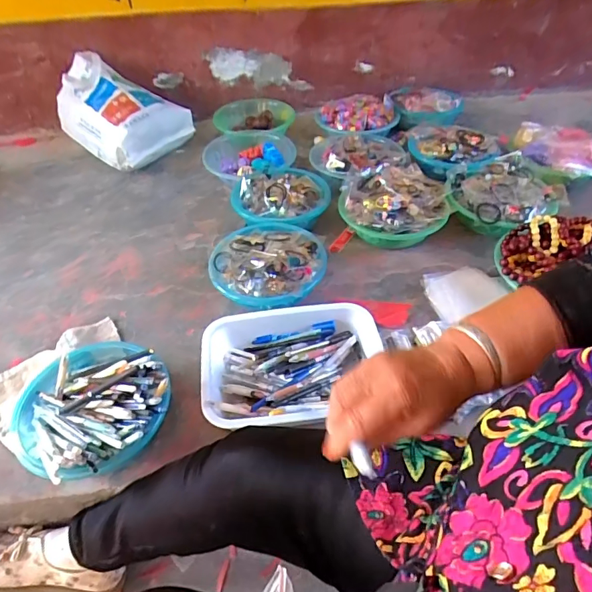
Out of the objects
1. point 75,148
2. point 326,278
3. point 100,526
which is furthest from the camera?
point 75,148

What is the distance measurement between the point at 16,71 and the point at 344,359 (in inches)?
53.35

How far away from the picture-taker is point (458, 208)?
3.282 ft

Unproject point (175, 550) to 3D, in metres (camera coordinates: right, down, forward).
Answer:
(-0.159, 0.334, 0.595)

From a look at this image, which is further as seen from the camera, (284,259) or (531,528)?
(284,259)

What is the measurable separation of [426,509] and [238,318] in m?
0.469

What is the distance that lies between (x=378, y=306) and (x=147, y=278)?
49.2 centimetres

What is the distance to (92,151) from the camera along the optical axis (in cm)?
138.2

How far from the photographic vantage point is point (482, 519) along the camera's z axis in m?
0.260

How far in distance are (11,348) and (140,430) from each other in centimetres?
39.6

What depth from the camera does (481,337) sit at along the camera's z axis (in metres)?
0.377

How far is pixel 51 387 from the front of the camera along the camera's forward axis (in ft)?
2.410

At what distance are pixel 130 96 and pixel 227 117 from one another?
0.984 feet

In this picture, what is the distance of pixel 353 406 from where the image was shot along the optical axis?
0.345 m

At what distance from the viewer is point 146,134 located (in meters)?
1.303

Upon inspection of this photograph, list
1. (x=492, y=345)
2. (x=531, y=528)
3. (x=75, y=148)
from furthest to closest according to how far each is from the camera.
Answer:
(x=75, y=148), (x=492, y=345), (x=531, y=528)

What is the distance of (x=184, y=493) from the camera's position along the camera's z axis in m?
0.527

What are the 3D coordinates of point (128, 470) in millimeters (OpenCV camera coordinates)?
(-252, 263, 684)

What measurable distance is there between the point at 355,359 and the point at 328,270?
9.65 inches

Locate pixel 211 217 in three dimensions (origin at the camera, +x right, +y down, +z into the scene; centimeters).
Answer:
(-21.1, -19.6, 113.5)

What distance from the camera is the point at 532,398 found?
28.4 cm

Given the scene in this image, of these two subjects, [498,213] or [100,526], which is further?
[498,213]

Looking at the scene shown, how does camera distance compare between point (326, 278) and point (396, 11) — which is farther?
point (396, 11)
